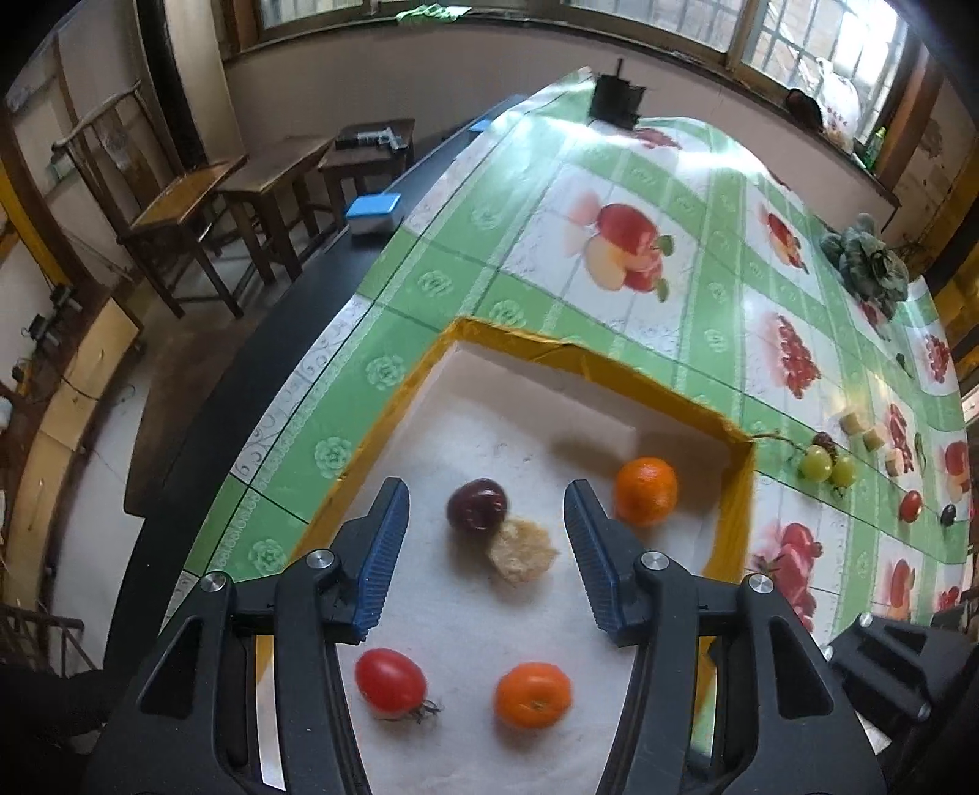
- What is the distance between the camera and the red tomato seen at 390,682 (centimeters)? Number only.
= 12
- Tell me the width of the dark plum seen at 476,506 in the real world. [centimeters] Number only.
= 3
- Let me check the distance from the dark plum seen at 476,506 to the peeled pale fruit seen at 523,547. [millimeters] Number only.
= 31
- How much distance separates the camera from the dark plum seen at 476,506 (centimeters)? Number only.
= 16
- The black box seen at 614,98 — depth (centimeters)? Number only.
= 30
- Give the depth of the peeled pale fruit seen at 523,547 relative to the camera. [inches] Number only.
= 7
